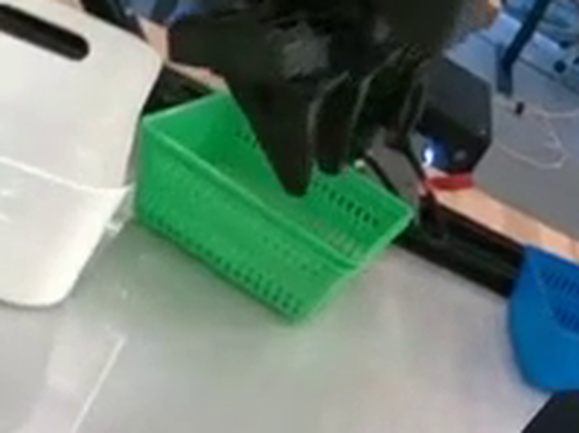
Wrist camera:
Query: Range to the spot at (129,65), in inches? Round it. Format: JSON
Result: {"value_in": 25}
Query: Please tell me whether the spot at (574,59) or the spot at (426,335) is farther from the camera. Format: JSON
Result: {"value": "spot at (574,59)"}
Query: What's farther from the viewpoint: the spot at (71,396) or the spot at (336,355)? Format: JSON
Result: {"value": "spot at (336,355)"}
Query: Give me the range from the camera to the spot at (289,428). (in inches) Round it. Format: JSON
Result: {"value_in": 20}
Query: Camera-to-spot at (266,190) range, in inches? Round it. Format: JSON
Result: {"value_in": 26}
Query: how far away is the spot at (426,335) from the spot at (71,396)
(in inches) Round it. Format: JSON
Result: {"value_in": 10}
